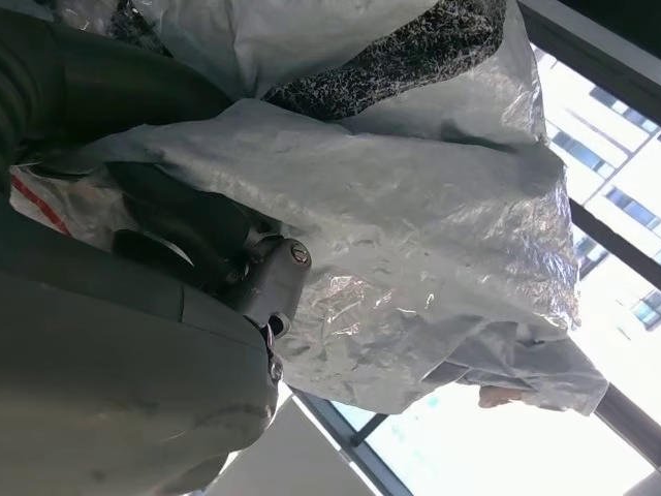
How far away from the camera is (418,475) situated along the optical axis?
101.26 inches

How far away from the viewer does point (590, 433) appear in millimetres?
2135

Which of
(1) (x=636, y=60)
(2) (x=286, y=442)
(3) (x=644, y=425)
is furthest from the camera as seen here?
(2) (x=286, y=442)

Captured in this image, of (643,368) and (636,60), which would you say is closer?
(636,60)

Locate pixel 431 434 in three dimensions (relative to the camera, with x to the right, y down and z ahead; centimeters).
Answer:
(57.0, 106.0, 252.4)

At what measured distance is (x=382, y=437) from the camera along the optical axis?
2.68 metres

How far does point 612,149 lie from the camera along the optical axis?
6.879 ft

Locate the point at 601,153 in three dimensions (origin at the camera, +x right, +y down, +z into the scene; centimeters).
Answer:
(127.1, -44.3, 211.9)

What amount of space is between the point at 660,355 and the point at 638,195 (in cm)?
72.8

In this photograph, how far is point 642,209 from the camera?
2.05m

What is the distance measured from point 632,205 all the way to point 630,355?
69.6 cm

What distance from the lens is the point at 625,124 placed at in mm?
2070

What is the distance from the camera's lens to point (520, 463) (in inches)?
90.17

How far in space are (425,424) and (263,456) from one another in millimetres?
1061

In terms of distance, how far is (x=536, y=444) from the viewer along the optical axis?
225.4 cm

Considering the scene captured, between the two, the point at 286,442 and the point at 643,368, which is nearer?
the point at 643,368

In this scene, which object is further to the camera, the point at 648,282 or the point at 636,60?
the point at 648,282

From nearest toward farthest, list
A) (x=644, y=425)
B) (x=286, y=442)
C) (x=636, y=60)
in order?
(x=636, y=60), (x=644, y=425), (x=286, y=442)

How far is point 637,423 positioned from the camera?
2012 mm

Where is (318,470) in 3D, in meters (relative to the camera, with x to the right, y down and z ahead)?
(-0.073, 1.361, 2.691)

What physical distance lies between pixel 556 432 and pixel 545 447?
0.10m

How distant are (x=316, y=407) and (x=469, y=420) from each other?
940mm

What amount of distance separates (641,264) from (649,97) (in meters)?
0.72
